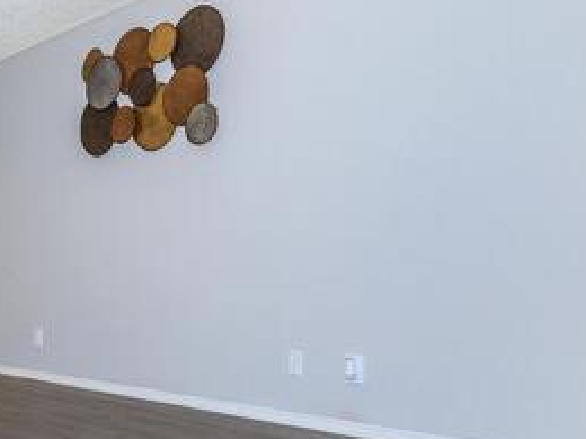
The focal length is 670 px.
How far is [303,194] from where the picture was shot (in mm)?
3566

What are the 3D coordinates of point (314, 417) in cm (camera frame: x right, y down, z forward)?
(9, 100, 342)

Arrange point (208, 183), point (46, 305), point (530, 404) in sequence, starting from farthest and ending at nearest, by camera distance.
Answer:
point (46, 305) > point (208, 183) > point (530, 404)

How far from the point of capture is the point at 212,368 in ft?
12.5

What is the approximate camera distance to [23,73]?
4.95 meters

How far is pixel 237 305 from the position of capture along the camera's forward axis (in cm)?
373

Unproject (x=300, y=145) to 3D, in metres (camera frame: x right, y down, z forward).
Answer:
(0.01, -0.37, 3.60)

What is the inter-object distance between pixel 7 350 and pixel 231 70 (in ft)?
9.08

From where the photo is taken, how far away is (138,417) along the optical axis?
139 inches

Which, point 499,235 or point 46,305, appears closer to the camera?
point 499,235

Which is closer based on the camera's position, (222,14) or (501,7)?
(501,7)

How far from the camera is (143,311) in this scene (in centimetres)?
412

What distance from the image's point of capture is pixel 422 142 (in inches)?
129

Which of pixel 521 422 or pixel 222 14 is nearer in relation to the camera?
pixel 521 422

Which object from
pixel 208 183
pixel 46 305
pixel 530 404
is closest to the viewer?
pixel 530 404

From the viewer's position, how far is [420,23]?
3327mm

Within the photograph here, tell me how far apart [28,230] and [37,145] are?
65 cm

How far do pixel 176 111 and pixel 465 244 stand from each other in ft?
5.92

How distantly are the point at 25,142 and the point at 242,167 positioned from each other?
81.5 inches

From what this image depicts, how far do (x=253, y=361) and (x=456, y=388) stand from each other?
41.1 inches

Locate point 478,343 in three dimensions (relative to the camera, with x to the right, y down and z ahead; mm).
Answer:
(739, 533, 3065)

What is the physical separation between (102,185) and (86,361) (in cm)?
120

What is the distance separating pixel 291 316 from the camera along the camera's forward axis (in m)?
3.54
